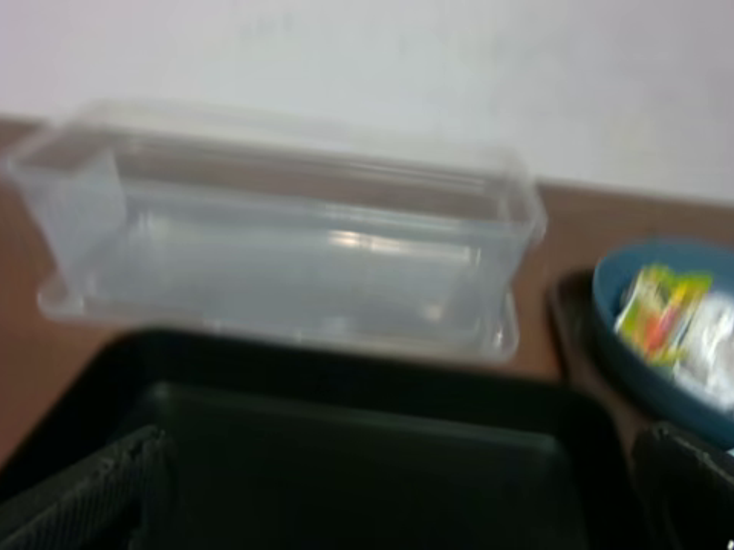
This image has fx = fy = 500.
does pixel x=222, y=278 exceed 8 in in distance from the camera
Yes
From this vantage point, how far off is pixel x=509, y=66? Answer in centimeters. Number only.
52
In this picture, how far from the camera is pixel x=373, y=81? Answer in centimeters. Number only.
55
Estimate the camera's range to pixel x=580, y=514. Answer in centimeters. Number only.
24
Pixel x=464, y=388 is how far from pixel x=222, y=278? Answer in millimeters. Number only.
171
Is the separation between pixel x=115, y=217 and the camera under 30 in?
Yes
